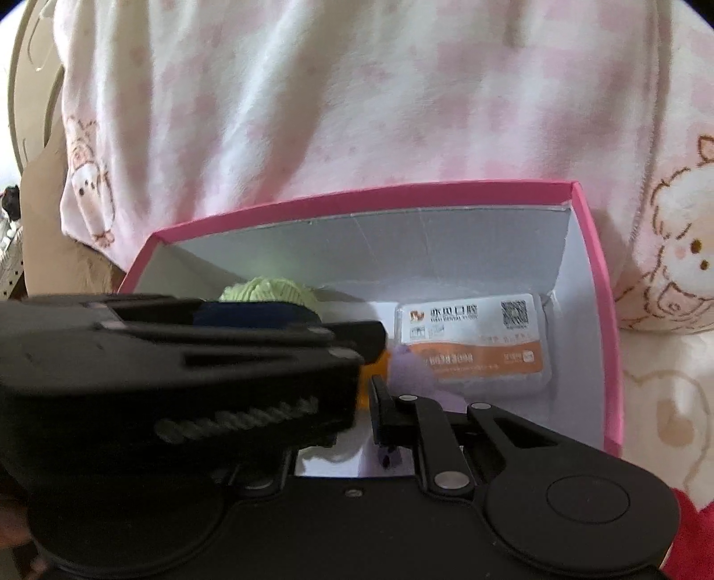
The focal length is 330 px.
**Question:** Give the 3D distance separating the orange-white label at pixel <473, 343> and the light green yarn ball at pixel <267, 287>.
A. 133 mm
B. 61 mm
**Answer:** A.

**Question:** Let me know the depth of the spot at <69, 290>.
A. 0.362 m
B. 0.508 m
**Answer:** A.

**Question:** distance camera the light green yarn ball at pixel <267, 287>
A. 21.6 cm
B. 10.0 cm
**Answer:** A.

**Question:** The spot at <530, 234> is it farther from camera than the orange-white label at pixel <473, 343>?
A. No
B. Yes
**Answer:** A.

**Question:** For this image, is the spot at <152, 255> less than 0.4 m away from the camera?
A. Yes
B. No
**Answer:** A.

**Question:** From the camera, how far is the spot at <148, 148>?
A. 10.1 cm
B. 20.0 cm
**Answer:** B.

